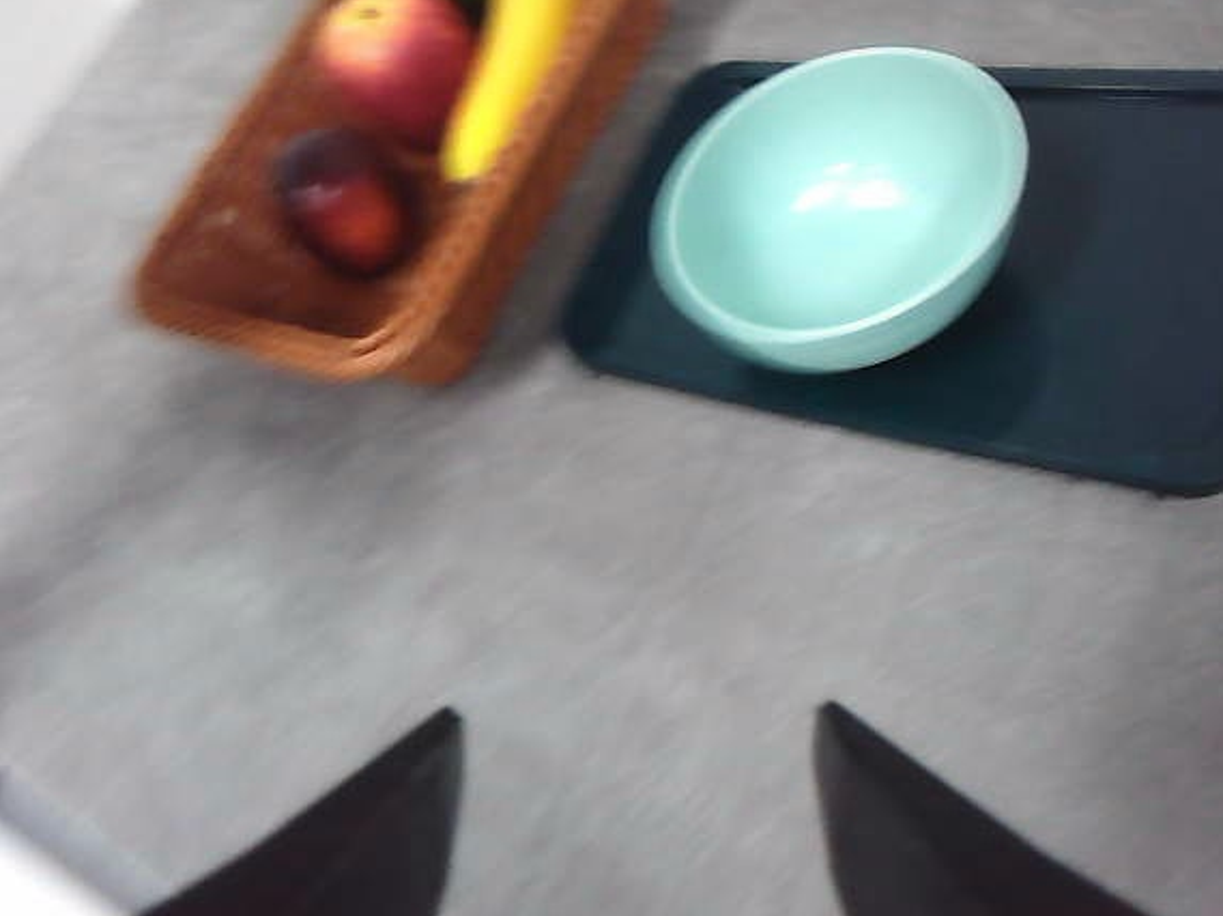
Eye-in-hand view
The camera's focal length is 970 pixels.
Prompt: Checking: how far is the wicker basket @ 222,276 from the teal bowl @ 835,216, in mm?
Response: 302 mm

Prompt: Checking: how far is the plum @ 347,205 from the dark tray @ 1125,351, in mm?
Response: 323 mm

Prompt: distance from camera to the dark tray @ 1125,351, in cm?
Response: 31.9 cm

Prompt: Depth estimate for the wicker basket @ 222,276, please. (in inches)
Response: 19.1 in

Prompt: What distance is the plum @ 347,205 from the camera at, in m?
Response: 0.436 m

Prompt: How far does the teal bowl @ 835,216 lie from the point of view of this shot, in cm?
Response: 37.7 cm

